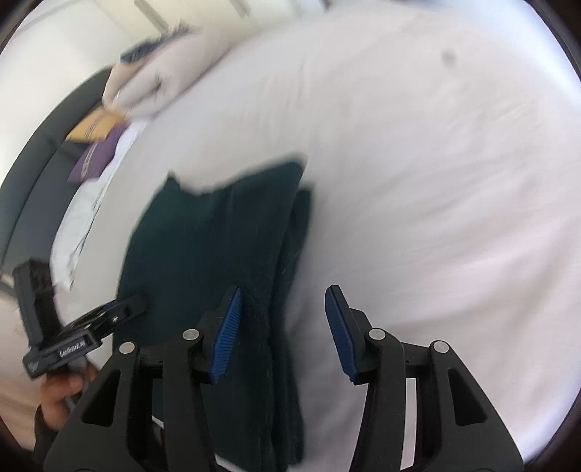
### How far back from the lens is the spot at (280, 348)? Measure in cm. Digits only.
12.8

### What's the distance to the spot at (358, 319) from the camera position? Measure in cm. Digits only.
8.7

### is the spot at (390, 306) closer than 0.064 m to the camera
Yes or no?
No

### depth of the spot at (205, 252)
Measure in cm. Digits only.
17.7

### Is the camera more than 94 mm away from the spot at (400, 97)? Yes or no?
Yes

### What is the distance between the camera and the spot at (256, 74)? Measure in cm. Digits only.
37.1

